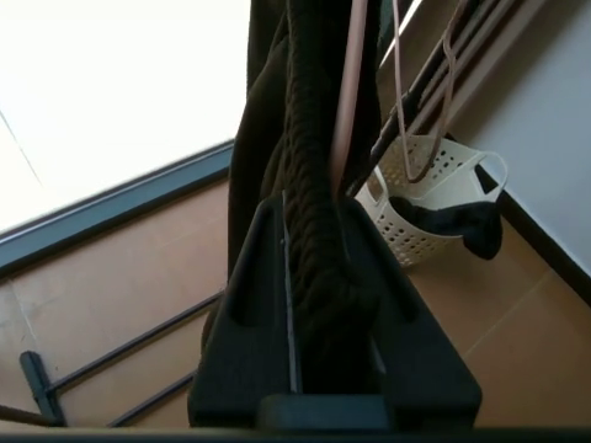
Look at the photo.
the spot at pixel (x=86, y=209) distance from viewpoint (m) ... 1.14
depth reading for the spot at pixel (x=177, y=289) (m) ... 1.15
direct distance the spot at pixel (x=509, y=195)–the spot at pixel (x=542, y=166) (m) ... 0.18
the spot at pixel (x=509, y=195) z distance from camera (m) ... 1.60
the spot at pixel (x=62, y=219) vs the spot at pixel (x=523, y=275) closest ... spot at pixel (x=62, y=219)
